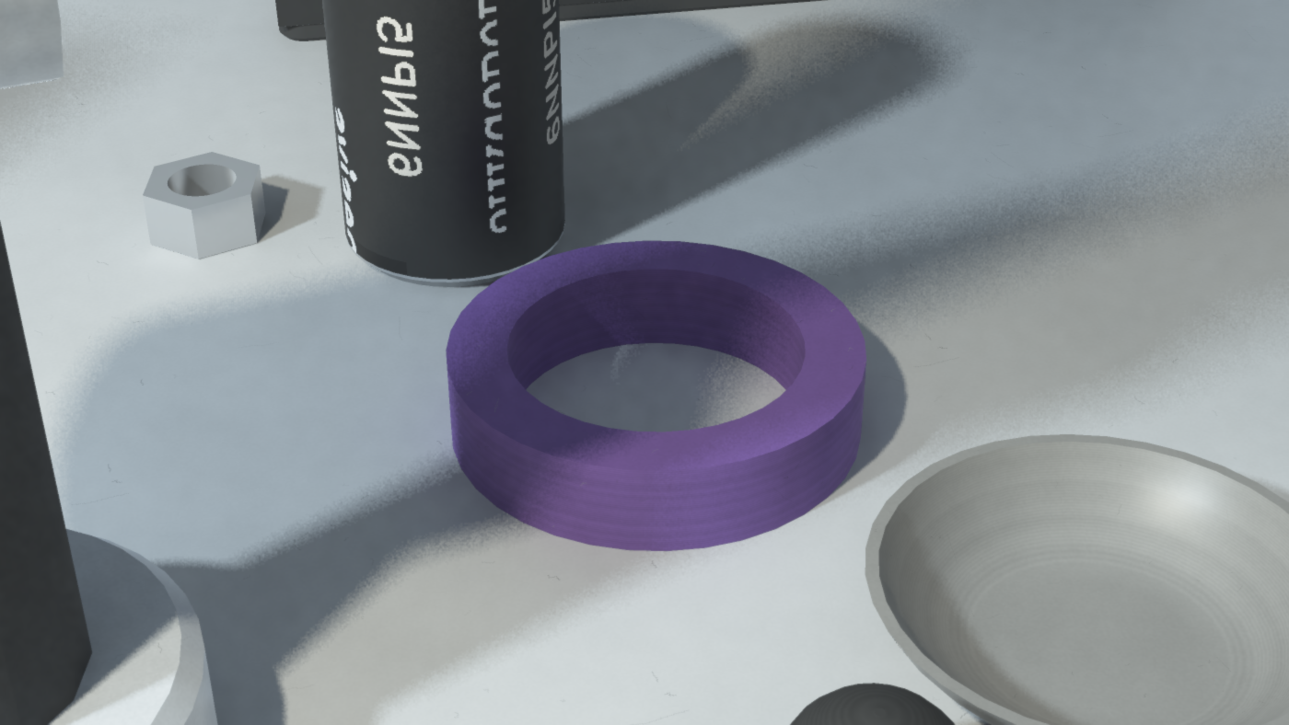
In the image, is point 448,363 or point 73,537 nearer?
point 73,537

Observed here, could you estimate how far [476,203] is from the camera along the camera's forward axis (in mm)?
544

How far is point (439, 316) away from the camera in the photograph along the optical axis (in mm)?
548

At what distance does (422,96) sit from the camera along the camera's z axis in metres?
0.524

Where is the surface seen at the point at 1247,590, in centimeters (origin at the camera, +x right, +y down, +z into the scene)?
(13.6, 5.1, 43.5)

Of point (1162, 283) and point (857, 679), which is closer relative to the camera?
point (857, 679)

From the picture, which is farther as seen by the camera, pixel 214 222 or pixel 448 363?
pixel 214 222

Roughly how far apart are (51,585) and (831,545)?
7.41 inches

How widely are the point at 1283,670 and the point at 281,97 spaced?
398 mm

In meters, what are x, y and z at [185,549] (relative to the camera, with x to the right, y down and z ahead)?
(-0.110, 0.045, 0.461)

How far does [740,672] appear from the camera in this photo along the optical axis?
0.425 metres

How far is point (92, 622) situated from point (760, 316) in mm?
203

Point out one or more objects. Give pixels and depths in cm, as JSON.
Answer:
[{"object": "bowl", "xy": [1089, 584], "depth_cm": 44.4}]

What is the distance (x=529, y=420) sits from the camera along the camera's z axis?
1.522ft

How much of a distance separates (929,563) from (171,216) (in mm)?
259

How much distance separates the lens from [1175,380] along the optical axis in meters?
0.521

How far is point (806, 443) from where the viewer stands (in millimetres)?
459

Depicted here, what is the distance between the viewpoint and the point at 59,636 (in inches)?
14.14
